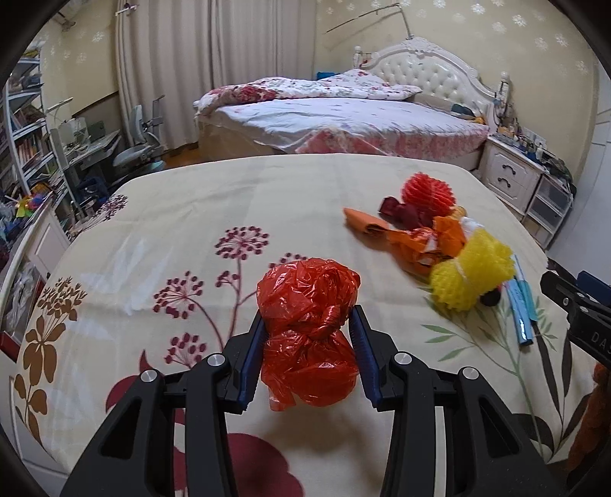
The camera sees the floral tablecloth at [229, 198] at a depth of 304 millimeters.
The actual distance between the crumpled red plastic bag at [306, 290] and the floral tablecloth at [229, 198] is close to 243 millimeters.
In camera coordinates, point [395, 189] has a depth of 328 millimeters.
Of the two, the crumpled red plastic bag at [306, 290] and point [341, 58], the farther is point [341, 58].
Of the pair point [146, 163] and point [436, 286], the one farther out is point [146, 163].
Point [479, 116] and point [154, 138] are 2886 millimeters apart.
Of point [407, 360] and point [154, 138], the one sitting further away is point [154, 138].
